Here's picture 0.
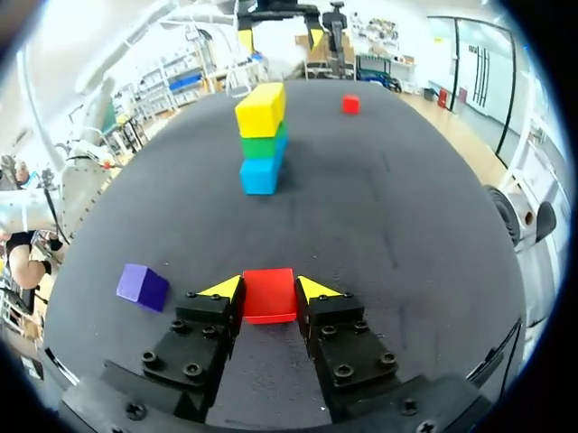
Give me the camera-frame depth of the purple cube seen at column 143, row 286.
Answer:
10.6 cm.
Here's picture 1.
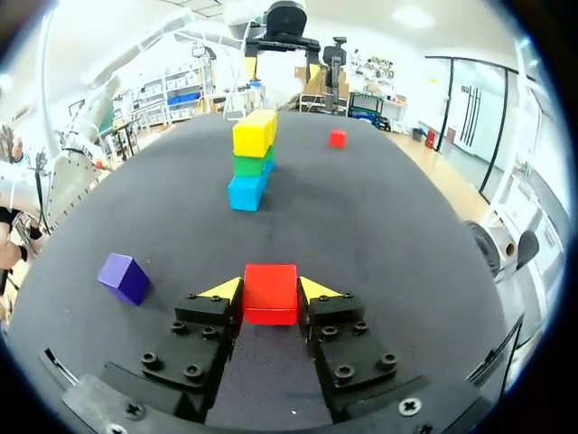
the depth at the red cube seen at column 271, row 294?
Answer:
9.2 cm.
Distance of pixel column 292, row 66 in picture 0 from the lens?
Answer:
316.7 cm.
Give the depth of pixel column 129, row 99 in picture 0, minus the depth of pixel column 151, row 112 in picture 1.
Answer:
-288.1 cm.
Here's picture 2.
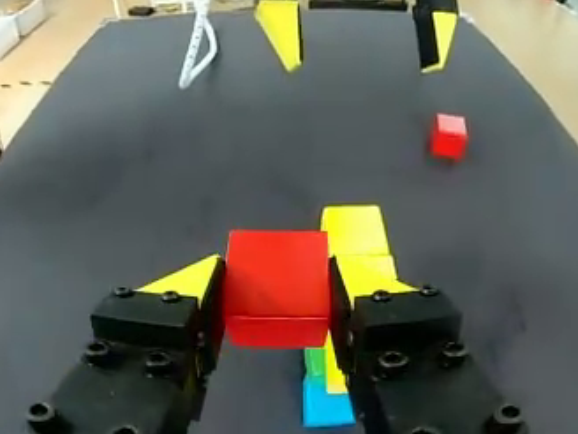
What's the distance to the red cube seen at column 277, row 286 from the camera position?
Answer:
9.9 cm.
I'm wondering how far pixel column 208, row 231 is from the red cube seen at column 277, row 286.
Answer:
20.0 cm.
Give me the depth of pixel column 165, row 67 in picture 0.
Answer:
306.3 cm.
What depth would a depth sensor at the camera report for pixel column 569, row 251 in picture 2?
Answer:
26.3 cm.
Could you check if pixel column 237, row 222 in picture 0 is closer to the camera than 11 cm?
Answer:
No.
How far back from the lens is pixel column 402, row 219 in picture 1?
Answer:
19.4 cm.
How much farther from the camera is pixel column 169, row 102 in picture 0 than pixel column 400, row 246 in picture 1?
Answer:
316.0 cm.
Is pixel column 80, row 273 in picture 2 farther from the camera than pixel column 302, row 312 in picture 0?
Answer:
Yes.
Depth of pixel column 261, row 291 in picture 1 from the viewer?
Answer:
9.3 cm.
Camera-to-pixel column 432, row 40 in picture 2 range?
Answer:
19.5 cm.
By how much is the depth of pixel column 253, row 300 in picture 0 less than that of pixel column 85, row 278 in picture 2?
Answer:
16.2 cm.
